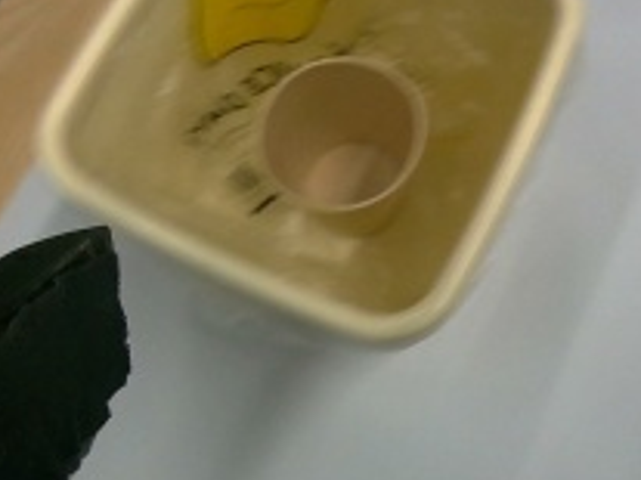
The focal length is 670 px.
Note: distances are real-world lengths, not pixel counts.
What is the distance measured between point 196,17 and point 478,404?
0.230 m

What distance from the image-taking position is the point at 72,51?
0.447 m

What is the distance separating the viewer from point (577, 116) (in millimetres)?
370

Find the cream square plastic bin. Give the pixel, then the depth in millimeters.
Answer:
[518,140], 222 millimeters

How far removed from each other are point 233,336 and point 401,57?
0.565ft

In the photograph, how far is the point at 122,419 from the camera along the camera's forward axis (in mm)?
368

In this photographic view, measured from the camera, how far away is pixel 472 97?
33.4 cm

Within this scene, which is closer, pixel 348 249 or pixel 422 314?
pixel 422 314

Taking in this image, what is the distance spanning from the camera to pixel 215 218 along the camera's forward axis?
14.40 inches

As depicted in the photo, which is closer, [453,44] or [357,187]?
[453,44]

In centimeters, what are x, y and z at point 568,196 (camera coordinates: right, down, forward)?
(13.8, -2.4, 36.1)

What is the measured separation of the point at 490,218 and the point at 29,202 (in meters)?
0.293

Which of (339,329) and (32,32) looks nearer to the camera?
(339,329)

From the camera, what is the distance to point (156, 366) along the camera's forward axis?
373 millimetres

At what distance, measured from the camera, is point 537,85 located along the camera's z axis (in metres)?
0.226

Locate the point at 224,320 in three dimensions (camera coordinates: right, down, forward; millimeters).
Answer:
(-51, 44, 373)

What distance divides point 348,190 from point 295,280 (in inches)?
2.25

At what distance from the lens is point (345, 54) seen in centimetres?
33.9
